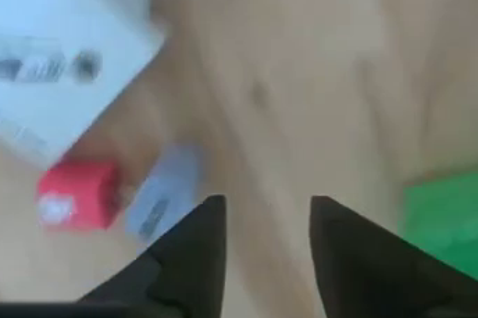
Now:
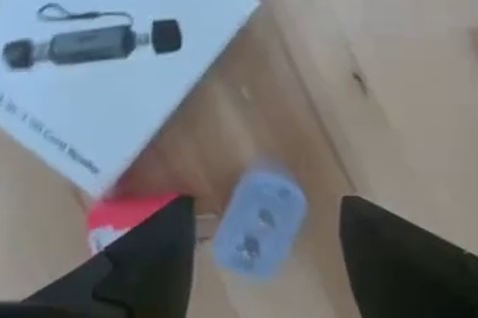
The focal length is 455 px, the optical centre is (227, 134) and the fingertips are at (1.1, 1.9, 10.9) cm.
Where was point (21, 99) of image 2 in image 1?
out of view
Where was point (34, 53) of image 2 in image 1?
out of view
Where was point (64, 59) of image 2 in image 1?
[6, 78]
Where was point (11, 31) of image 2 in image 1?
out of view
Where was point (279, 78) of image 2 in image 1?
[193, 87]
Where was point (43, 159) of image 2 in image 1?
[2, 139]
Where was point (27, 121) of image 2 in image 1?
out of view
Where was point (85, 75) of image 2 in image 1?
[26, 86]
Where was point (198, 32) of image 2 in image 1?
[112, 64]
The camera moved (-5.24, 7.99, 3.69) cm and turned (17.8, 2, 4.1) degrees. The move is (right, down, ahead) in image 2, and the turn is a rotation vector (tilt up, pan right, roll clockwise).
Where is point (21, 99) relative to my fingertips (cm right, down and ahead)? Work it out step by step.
Match in image 1: out of view, so can't triangulate
Depth ~ 19.4 cm
Right of the camera = (x - centre x) * depth / focal length = (21 - 227) * 19.4 / 455 = -8.8 cm
Down from the camera = (y - centre y) * depth / focal length = (99 - 134) * 19.4 / 455 = -1.5 cm
Offset = (right, down, depth) - fingertips = (-8.8, -1.5, 19.4) - (1.1, 1.9, 10.9) = (-9.9, -3.4, 8.5) cm
Between the fingers? no
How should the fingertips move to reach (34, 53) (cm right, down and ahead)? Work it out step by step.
Match in image 1: out of view, so can't triangulate
Depth ~ 18.7 cm
Right of the camera = (x - centre x) * depth / focal length = (34 - 227) * 18.7 / 455 = -7.9 cm
Down from the camera = (y - centre y) * depth / focal length = (53 - 134) * 18.7 / 455 = -3.3 cm
Offset = (right, down, depth) - fingertips = (-7.9, -3.3, 18.7) - (1.1, 1.9, 10.9) = (-9.0, -5.2, 7.8) cm
Between the fingers? no
